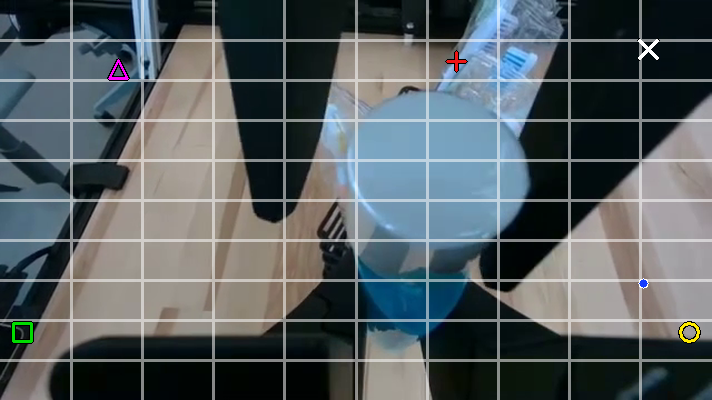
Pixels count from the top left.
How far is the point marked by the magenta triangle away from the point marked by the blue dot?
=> 1897 millimeters
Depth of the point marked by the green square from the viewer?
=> 283 millimeters
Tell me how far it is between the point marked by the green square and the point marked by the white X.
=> 401 millimeters
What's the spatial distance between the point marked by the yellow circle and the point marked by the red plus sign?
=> 299 millimeters
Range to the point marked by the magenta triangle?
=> 1553 millimeters
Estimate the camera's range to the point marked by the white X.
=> 40 millimeters
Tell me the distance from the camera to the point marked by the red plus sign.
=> 222 millimeters
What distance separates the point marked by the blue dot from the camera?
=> 317 millimeters
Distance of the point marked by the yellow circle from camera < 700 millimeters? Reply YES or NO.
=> YES
